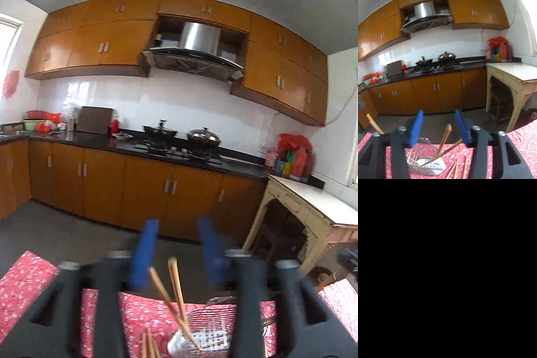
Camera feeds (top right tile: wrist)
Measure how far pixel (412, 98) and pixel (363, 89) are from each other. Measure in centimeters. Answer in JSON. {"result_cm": 115.7}
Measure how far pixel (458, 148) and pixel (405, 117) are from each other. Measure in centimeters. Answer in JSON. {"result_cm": 152.3}
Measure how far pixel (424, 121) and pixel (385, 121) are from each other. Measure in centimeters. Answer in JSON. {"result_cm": 84.8}
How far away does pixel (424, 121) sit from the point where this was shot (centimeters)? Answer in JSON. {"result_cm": 139.9}
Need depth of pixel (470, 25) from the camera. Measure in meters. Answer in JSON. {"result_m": 1.266}
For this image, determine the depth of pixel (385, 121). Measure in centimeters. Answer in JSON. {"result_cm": 140.8}
